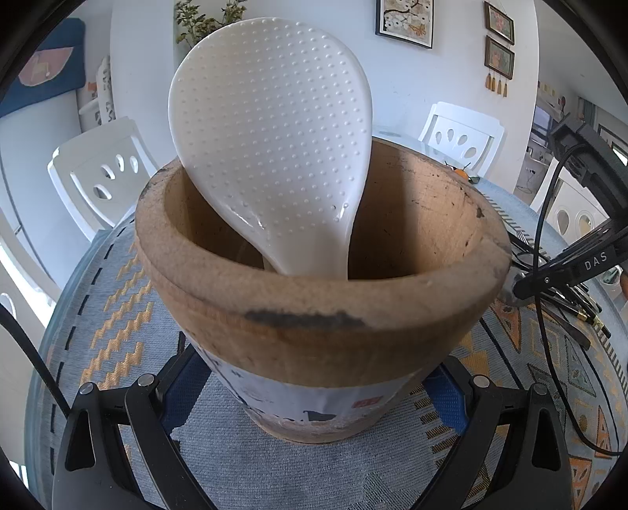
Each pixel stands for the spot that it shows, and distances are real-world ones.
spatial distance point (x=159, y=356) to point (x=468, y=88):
55.3 in
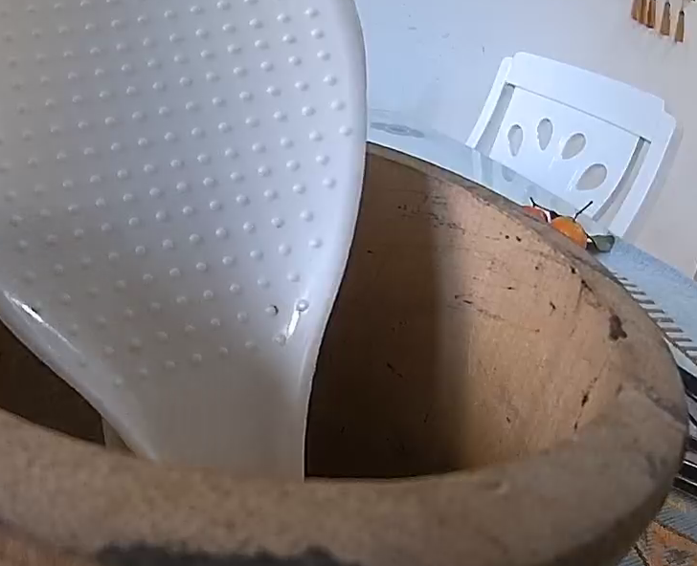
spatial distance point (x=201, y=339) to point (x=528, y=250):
1.8 in
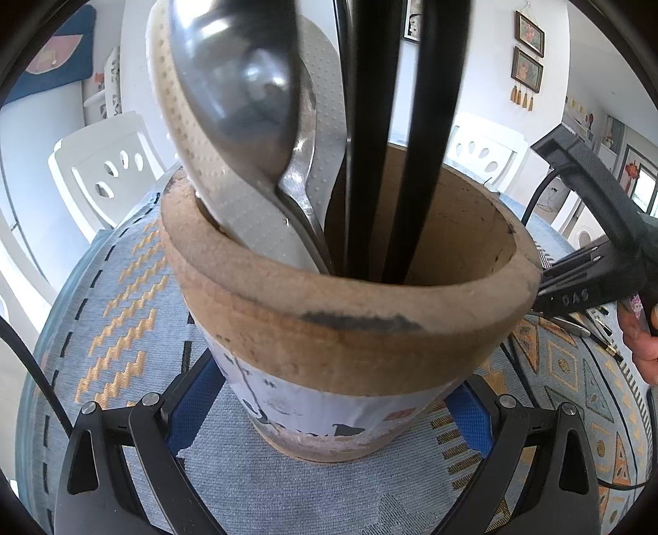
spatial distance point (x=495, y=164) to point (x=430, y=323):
30.9 in
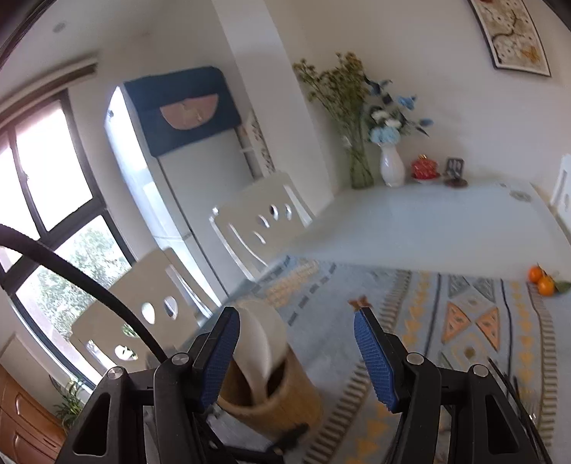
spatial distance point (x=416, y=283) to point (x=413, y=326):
4.2 in
